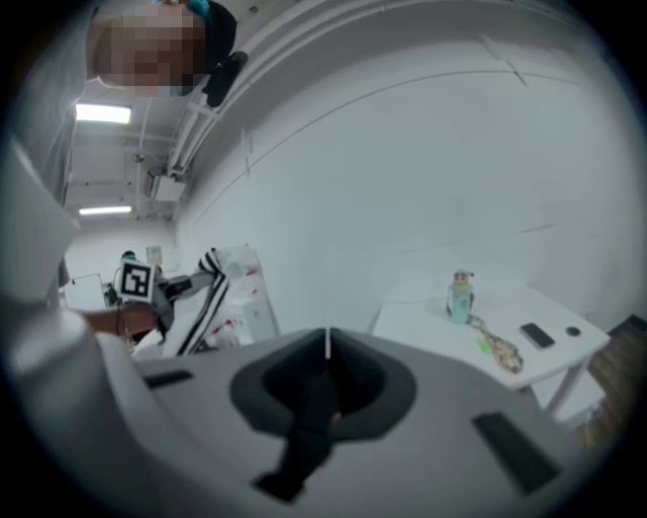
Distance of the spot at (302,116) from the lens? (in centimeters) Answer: 100.4 centimeters
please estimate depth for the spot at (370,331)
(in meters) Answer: 0.954 meters
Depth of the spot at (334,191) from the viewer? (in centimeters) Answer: 96.1 centimeters
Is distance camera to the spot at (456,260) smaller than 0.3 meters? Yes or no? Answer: no
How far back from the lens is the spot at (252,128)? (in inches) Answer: 52.4 inches
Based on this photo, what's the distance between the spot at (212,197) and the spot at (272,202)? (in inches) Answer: 53.3 inches
